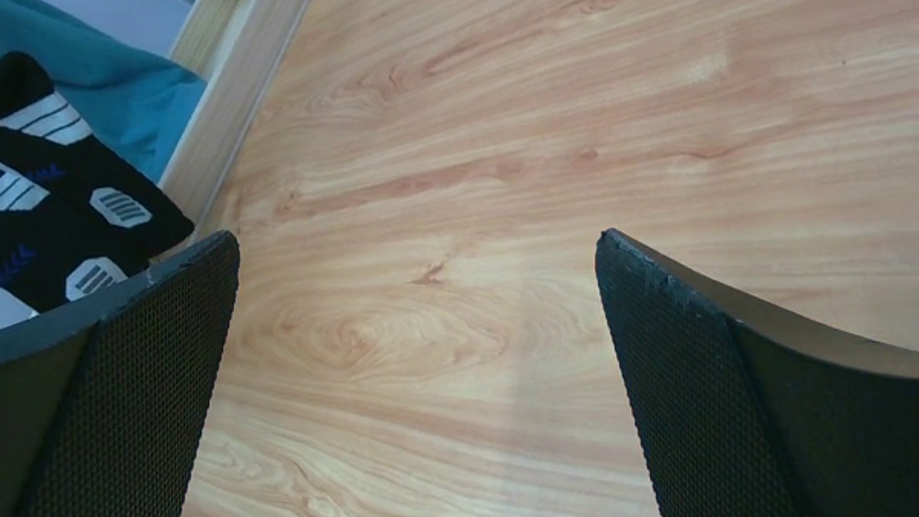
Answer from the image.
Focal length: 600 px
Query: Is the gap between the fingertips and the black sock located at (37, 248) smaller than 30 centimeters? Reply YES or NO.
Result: NO
